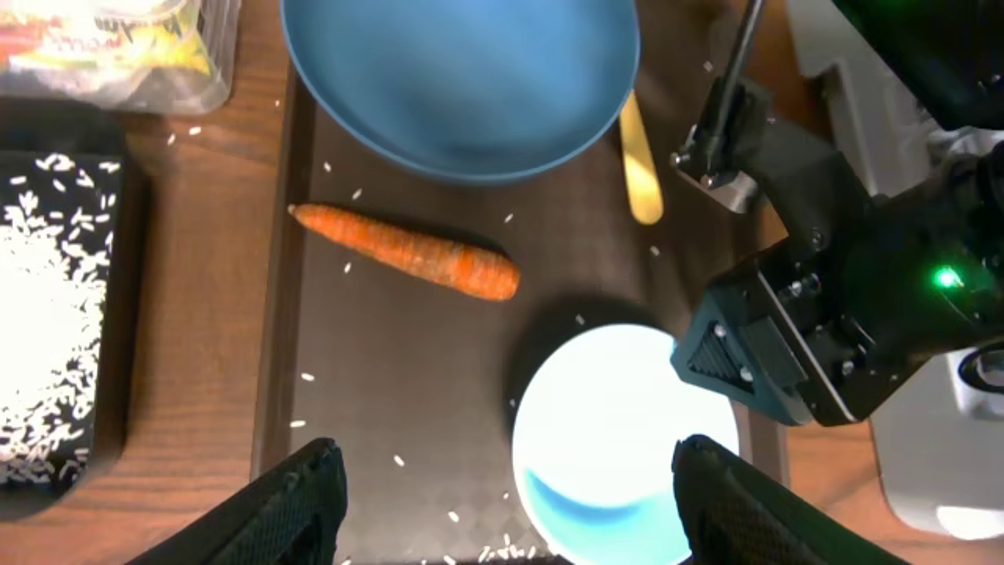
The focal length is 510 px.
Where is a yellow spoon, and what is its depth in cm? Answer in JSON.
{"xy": [639, 167], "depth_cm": 33.1}
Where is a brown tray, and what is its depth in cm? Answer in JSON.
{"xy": [419, 355], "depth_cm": 28.7}
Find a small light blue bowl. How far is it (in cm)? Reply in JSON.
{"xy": [479, 87], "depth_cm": 32.8}
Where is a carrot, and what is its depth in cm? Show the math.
Pixel: (465, 267)
Edges: (288, 209), (516, 285)
Size in pixels = √((516 − 288)² + (285 − 209)²) = 240 px
True size ≈ 13.1 cm
Depth = focal length × true size / size in pixels = 510 × 13.1 / 240 = 27.8 cm
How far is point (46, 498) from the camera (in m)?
0.23
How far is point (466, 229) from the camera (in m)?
0.31
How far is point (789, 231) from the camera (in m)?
0.19
